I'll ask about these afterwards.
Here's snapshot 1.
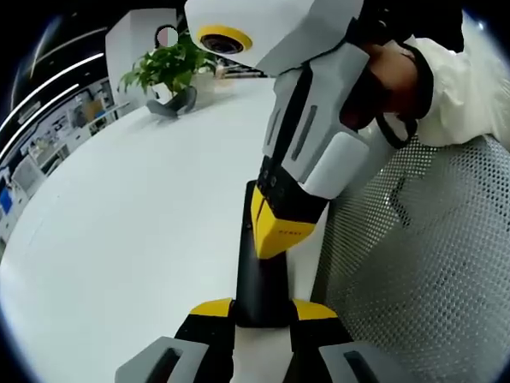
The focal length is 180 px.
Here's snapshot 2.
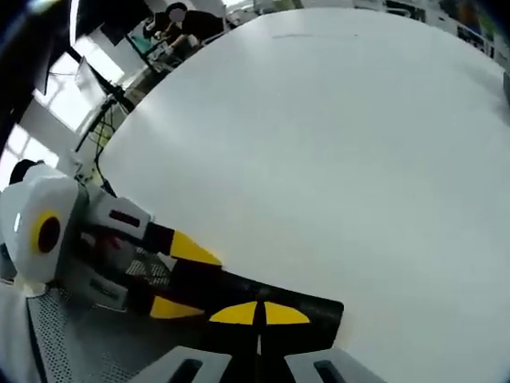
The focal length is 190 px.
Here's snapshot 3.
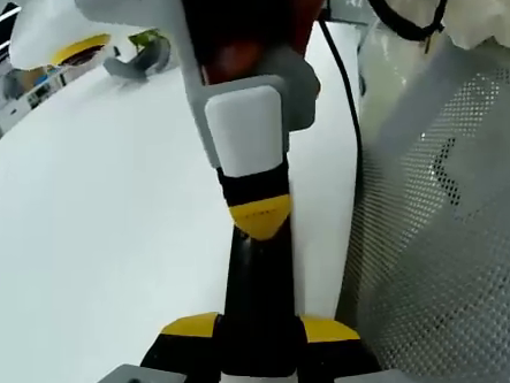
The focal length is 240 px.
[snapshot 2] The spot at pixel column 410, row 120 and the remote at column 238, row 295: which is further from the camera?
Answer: spot at pixel column 410, row 120
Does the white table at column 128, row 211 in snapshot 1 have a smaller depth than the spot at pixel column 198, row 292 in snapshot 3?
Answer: No
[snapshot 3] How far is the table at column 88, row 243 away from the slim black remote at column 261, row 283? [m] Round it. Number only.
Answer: 0.16
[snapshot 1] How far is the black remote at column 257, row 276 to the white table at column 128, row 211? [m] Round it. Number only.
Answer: 0.20
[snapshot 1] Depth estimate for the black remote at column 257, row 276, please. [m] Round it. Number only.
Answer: 0.11
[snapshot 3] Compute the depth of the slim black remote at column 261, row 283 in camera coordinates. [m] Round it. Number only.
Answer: 0.12
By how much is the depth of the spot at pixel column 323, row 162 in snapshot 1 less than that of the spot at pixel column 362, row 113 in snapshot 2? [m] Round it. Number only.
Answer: 0.12
